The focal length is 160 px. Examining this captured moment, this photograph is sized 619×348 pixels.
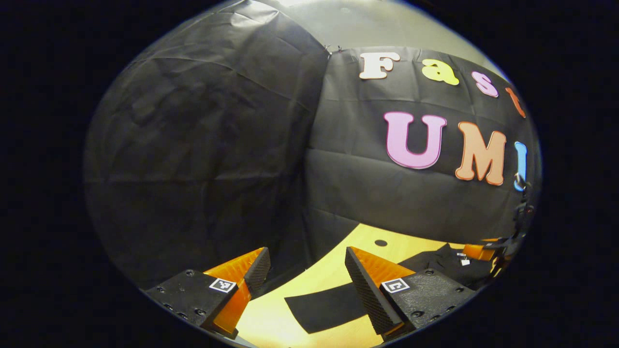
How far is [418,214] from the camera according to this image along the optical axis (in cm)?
58.2

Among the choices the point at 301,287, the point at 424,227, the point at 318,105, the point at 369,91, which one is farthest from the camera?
the point at 318,105

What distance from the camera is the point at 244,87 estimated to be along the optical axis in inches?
15.47

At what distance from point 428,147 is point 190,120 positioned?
0.90m

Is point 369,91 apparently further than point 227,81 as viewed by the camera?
Yes

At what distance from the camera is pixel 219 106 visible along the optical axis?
0.34 meters

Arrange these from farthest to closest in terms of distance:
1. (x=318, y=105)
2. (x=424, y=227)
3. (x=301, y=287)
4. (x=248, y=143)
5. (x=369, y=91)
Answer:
(x=318, y=105), (x=369, y=91), (x=424, y=227), (x=248, y=143), (x=301, y=287)

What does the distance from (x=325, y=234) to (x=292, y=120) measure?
2.494 feet

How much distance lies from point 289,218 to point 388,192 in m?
0.54

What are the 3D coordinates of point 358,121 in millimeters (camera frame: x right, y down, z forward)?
(256, -326, 735)

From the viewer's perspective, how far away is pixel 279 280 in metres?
0.72

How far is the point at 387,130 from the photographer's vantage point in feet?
2.15

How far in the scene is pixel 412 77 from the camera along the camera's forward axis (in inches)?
20.15

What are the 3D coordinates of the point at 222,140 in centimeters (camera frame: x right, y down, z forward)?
(-25.8, -11.8, 38.8)

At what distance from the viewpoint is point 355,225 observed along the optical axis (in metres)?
0.77

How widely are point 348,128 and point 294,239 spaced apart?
32.25 inches

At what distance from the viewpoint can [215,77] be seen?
0.946 feet

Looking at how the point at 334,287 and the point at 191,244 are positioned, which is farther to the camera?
the point at 191,244

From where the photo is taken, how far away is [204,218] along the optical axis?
0.36m

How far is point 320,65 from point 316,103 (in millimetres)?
324

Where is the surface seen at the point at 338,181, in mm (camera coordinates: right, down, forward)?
(155, 38, 818)

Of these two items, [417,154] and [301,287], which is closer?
[301,287]
